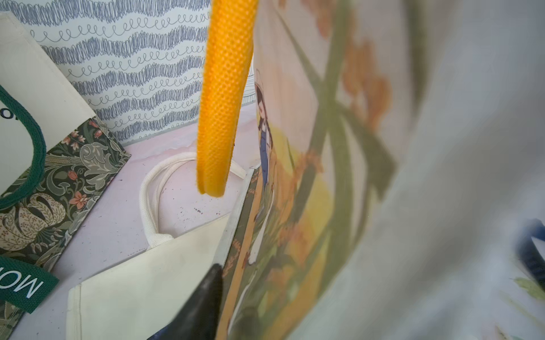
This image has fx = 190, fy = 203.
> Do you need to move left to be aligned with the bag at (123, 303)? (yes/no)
yes
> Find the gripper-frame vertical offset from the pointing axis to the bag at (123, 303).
0.164 m down
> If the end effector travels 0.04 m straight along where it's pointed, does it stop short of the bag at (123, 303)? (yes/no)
yes
